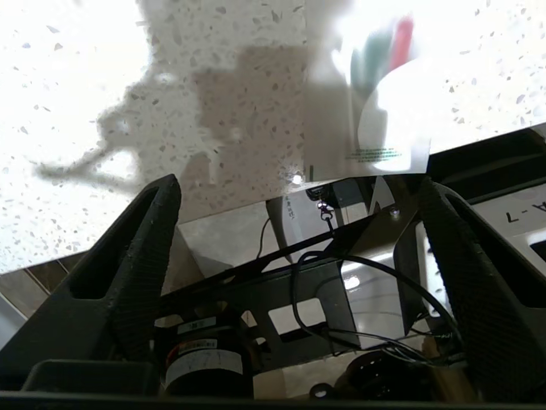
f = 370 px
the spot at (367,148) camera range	19 centimeters
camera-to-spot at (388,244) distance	34 centimeters
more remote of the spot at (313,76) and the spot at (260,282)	the spot at (260,282)
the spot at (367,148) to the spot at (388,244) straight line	17 centimeters
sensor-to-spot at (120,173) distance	19 centimeters
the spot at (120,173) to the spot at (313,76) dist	11 centimeters
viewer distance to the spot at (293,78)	17 centimeters
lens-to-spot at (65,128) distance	18 centimeters
